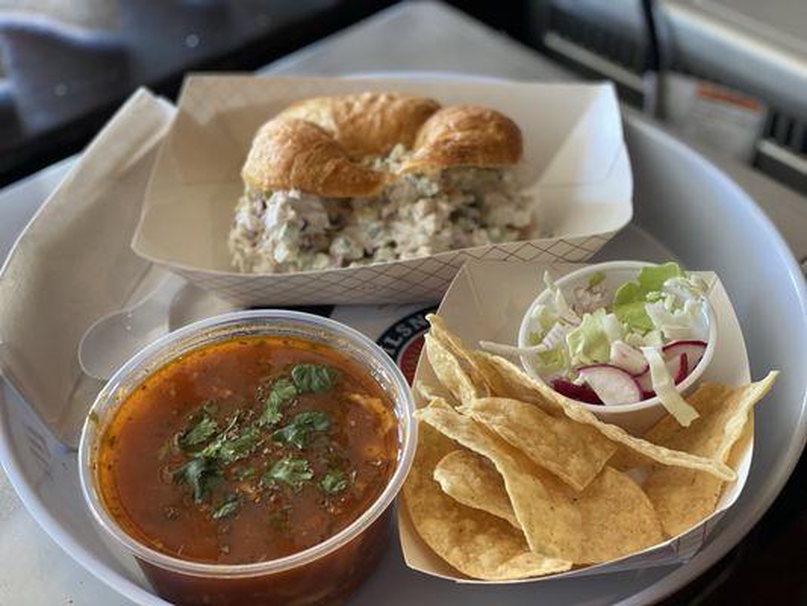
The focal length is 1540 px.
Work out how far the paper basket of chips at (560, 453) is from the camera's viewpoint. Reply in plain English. The depth is 21.4 in.
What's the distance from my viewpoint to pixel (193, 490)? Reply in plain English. I'd say 21.1 in.
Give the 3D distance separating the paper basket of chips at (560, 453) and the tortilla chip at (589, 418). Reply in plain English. They're about 0.6 in apart.
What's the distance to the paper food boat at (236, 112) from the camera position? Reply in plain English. Approximately 27.6 in.
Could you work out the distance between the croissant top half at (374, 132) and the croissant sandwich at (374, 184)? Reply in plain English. Estimated: 1.5 in.
